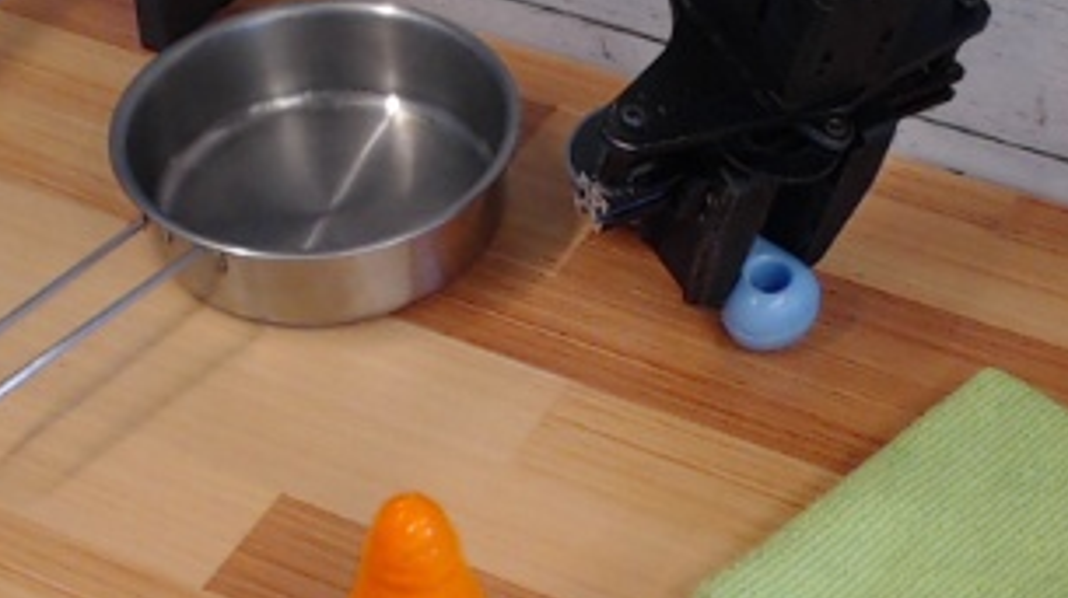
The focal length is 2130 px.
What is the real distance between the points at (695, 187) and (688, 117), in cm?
2.4
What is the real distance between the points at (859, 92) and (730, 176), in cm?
3.3
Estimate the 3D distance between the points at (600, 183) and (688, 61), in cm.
3.1
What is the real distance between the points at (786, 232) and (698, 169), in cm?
5.7
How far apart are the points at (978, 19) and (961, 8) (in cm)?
0.5
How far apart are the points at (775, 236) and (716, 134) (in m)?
0.07
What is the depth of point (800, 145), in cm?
46.9
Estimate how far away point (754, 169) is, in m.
0.45
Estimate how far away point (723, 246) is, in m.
0.46
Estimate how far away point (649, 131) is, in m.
0.43
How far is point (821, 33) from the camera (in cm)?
42.1
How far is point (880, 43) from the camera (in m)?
0.44
